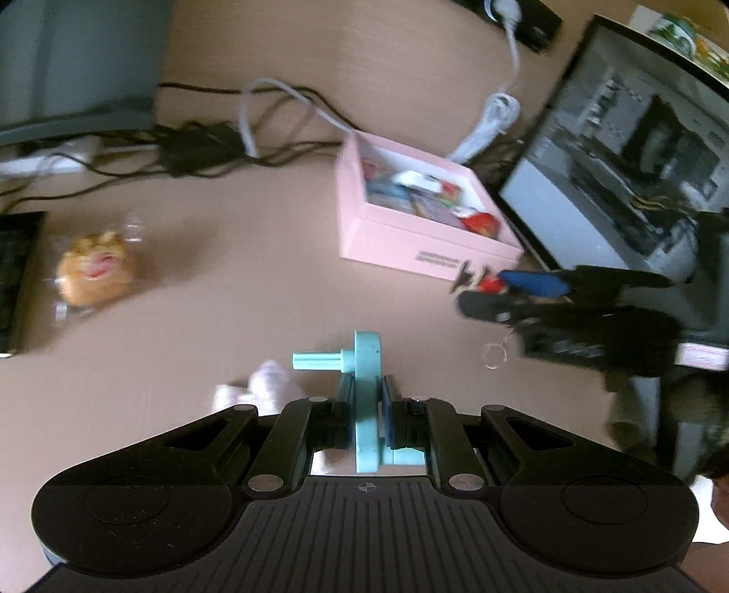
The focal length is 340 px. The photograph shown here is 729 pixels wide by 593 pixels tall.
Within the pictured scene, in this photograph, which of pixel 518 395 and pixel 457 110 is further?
pixel 457 110

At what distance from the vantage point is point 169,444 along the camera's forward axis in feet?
0.234

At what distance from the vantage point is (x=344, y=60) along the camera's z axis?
364 millimetres

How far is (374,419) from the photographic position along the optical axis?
0.122m

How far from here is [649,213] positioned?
0.346 metres

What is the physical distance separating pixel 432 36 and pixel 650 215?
1.306ft

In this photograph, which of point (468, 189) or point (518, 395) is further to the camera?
point (468, 189)

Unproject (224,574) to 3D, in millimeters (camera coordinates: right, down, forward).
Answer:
(-22, 42, 37)

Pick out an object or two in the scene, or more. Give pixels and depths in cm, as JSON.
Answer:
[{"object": "counter", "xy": [254, 283], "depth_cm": 27.6}]

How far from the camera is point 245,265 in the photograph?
0.285 m

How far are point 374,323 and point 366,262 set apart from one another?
0.247 ft

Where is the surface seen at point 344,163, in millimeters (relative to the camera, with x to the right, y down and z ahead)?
(-26, -176, 407)

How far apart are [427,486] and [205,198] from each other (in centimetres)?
35.2

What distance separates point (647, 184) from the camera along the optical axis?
31.8 centimetres

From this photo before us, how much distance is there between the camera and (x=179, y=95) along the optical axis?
321 mm

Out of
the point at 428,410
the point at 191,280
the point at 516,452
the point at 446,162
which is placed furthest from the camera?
the point at 446,162

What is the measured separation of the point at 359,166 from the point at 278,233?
108 mm

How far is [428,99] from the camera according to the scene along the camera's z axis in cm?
44.4
